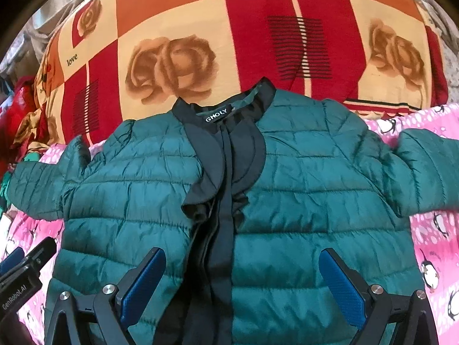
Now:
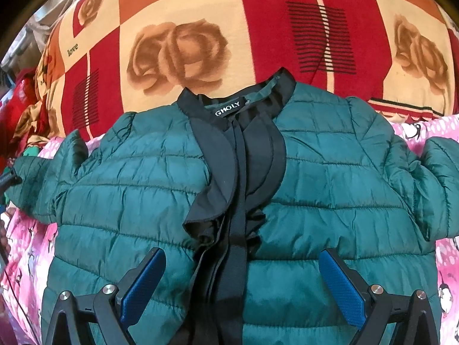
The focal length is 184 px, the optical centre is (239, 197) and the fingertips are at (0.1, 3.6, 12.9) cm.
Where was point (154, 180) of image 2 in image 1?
[156, 175]
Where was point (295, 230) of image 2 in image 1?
[273, 209]
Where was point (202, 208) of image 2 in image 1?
[196, 194]
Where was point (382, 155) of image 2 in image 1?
[352, 147]
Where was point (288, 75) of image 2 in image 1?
[269, 84]
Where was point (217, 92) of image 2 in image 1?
[207, 101]
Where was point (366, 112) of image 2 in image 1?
[339, 112]
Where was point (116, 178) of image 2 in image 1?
[122, 175]
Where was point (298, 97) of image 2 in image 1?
[277, 102]
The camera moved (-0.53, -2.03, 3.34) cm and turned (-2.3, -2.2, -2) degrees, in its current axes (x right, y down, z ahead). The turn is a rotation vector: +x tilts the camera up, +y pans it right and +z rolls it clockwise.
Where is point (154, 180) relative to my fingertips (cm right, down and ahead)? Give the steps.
Match in image 1: (156, 175)
Lens distortion: small
With the camera's turn undone = (156, 175) rotated by (2.3, 2.2, 2) degrees = (165, 165)
Parallax in y = 165 − 180 = -15 px
Pixels from centre = 165 − 197 = -32 px
Depth = (focal length × move down − pixels from centre × move ahead) / parallax = (184 × (-2.03) − (-32) × 3.34) / (-15) = (-373.52 − (-106.88)) / (-15) = -266.64 / (-15) = 17.8 cm
Right of the camera ≈ -8.9 cm
Down from the camera ≈ -1.7 cm
From the fingertips = (right, down, depth) − fingertips = (-8.9, -1.7, 17.8) − (0.1, 3.6, 12.9) = (-9.0, -5.3, 4.9) cm
Would the fingertips close on that exact spot? no
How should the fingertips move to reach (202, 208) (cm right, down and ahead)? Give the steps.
Match in image 1: (196, 194)
Lens distortion: small
With the camera's turn undone = (196, 194) rotated by (2.3, 2.2, 2) degrees = (204, 185)
Parallax in y = 185 − 208 = -23 px
Pixels from centre = 185 − 197 = -12 px
Depth = (focal length × move down − pixels from centre × move ahead) / parallax = (184 × (-2.03) − (-12) × 3.34) / (-23) = (-373.52 − (-40.08)) / (-23) = -333.44 / (-23) = 14.5 cm
Right of the camera = (x − centre x) × depth / focal length = (202 − 239) × 14.5 / 184 = -2.9 cm
Down from the camera = (y − centre y) × depth / focal length = (208 − 197) × 14.5 / 184 = 0.9 cm
From the fingertips = (right, down, depth) − fingertips = (-2.9, 0.9, 14.5) − (0.1, 3.6, 12.9) = (-3.0, -2.7, 1.6) cm
Would the fingertips close on that exact spot? no
